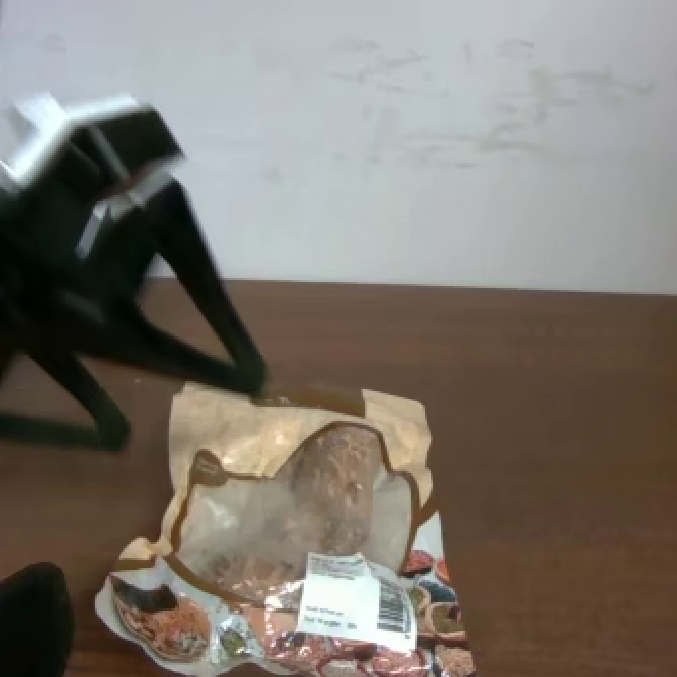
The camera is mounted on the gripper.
> Checking alignment with the beige pouch: does the arm go left or right?
In the photo, the beige pouch is found to the left of the gripper.
> Along the line the hand is pointing, how far ahead of the fingertips does the beige pouch lie? (in centimetres) Round it.
Moving straight along its axis, the tool tip reaches the level of the beige pouch after 18 cm.
